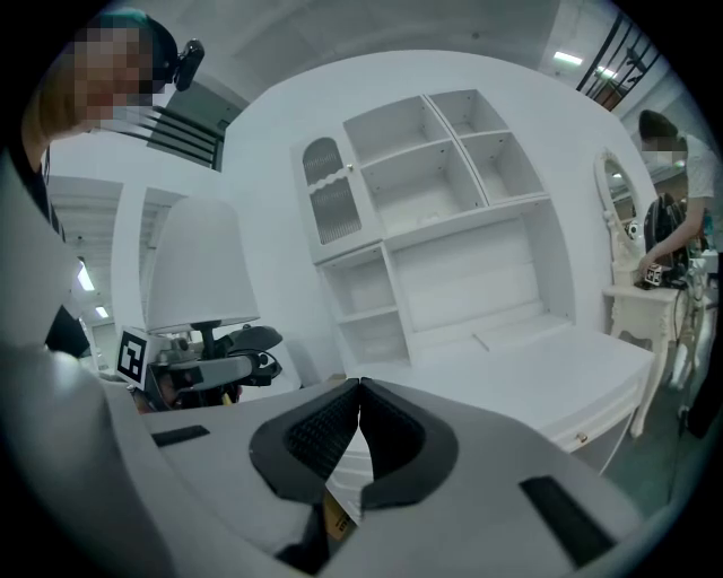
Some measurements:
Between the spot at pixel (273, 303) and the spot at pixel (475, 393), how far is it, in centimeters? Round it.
121 centimeters.
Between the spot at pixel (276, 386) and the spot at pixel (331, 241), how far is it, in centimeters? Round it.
74 centimeters.
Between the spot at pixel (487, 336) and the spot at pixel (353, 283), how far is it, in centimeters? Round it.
70 centimeters.
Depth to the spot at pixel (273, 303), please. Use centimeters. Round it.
112 centimeters.
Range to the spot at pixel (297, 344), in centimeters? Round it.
108 centimeters.
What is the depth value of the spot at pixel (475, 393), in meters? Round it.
0.38 meters.
